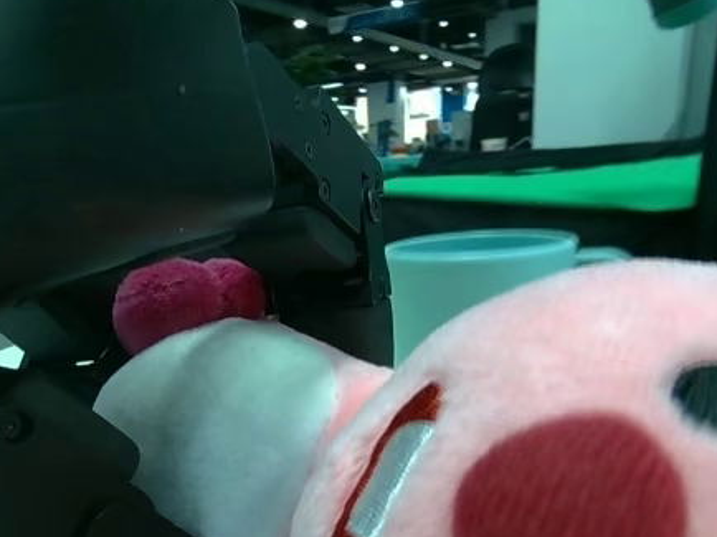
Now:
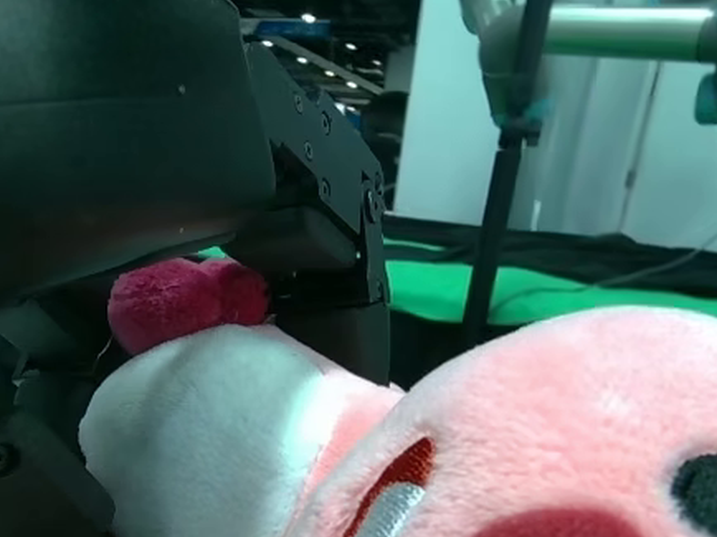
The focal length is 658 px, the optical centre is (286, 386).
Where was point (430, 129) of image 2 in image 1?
[569, 66]
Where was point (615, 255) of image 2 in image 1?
out of view
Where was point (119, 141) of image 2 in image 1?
on the gripper
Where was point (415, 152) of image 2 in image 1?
[555, 94]
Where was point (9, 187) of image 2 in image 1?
on the gripper
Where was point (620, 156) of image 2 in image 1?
out of view
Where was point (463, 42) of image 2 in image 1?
out of view
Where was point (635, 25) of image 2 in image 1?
out of view
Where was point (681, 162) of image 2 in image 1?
out of view
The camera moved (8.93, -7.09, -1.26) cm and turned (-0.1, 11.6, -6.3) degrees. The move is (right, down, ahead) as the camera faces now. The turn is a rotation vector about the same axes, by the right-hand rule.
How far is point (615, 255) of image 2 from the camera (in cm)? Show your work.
Same point in image 1: out of view, so can't triangulate
Depth by eye ≈ 99.8 cm
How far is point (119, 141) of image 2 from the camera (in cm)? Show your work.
Same point in image 1: it moves with the camera, so can't triangulate
Depth by eye ≈ 6.8 cm
